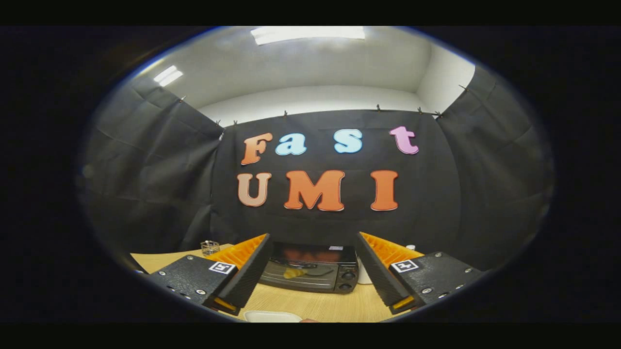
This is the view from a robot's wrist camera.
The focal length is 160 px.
Q1. Point 265,194: less than 0.6 m from camera?
A1. nope

Q2. Point 185,216: less than 0.4 m from camera?
A2. nope

Q3. Point 210,180: less than 0.8 m from camera?
A3. nope

